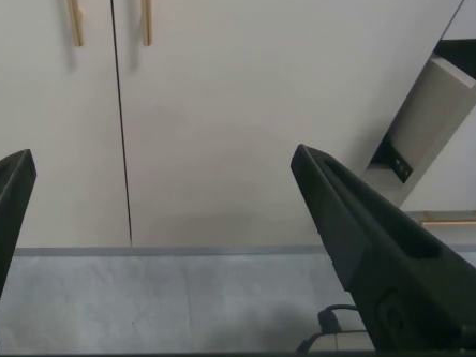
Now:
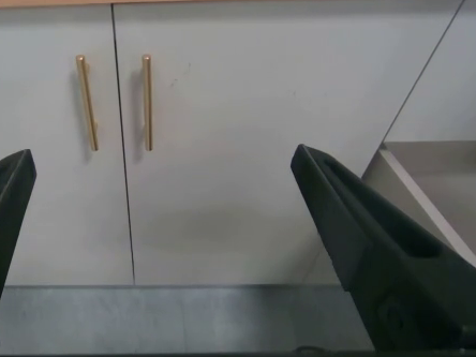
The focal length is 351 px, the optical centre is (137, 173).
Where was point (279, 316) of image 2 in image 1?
[296, 284]
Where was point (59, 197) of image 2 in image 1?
[40, 125]
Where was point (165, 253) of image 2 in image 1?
[167, 204]
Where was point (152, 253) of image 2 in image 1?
[152, 204]
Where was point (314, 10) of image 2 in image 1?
out of view
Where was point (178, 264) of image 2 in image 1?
[182, 219]
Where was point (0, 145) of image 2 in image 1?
out of view
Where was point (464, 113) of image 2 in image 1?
out of view
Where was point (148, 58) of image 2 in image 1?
out of view
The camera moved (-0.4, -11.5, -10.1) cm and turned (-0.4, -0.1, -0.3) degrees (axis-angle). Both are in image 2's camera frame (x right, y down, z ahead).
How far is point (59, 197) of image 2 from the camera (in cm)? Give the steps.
Match in image 1: (40, 125)
Lens distortion: small
Corrected for the turn = (40, 125) rotated by (0.4, 0.1, 0.3) degrees = (41, 122)
Shift in y = 122 - 197 = -75 px
Pixels from centre = 122 - 173 = -51 px
Depth = (focal length × move down - pixels from centre × move ahead) / shift = (351 × (-11.5) - (-51) × (-10.1)) / (-75) = (-4036.5 - 515.1) / (-75) = -4551.6 / (-75) = 60.7 cm
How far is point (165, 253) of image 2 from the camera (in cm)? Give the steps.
Match in image 1: (167, 204)
Lens distortion: small
Corrected for the turn = (167, 204) rotated by (0.4, 0.1, 0.3) degrees = (167, 202)
Shift in y = 202 - 253 = -51 px
Pixels from centre = 202 - 173 = 29 px
Depth = (focal length × move down - pixels from centre × move ahead) / shift = (351 × (-11.5) - 29 × (-10.1)) / (-51) = (-4036.5 - (-292.9)) / (-51) = -3743.6 / (-51) = 73.4 cm
